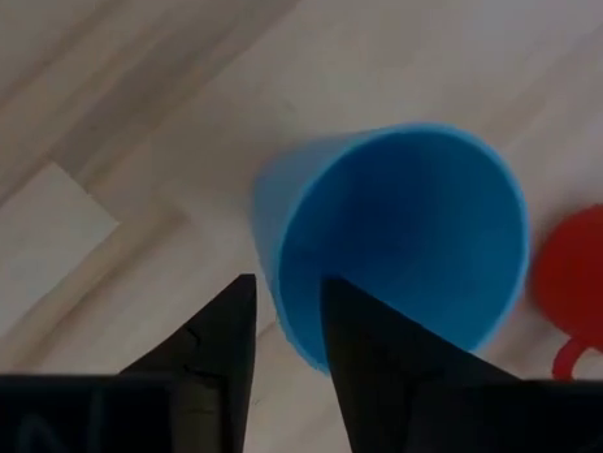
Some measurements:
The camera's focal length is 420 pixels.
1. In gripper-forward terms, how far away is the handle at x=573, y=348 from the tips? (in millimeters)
107 mm
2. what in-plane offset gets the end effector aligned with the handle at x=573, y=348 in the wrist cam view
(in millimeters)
right by 173 mm; down by 93 mm
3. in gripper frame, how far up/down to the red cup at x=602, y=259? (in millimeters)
down by 30 mm
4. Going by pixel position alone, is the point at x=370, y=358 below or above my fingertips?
below
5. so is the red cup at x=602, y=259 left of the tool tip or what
no
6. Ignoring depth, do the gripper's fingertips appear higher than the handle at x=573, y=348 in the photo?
yes
